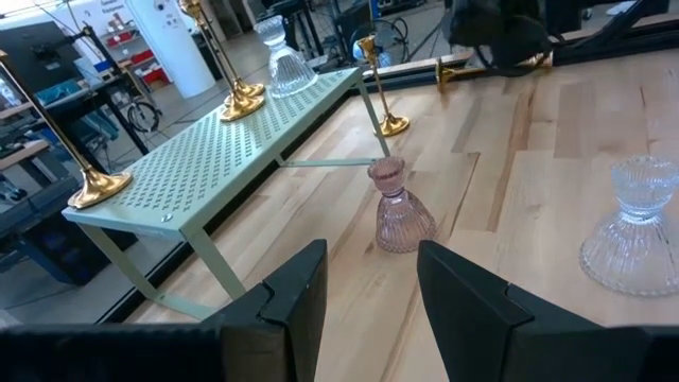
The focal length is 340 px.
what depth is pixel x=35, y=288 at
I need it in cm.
230
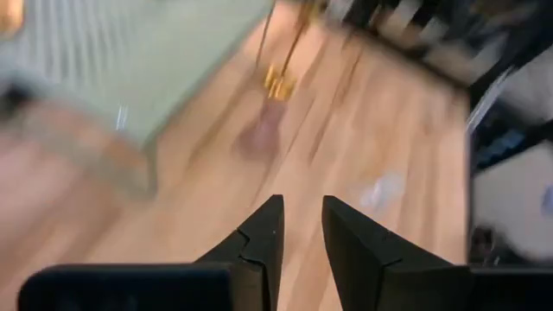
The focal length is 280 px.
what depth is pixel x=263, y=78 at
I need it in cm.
48
